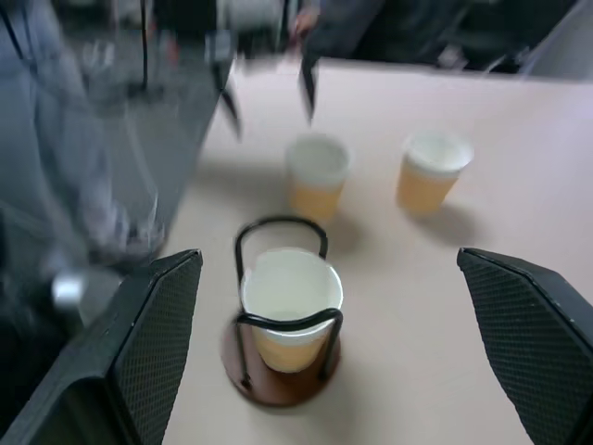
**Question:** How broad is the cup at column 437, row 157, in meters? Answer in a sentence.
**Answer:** In reality, the cup at column 437, row 157 is 0.066 m wide.

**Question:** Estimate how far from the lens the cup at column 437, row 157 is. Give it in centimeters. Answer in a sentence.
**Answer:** Looking through the camera, the cup at column 437, row 157 is about 43.7 cm away.

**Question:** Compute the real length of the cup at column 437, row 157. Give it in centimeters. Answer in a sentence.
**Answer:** End to end, the cup at column 437, row 157 spans about 10.1 cm.

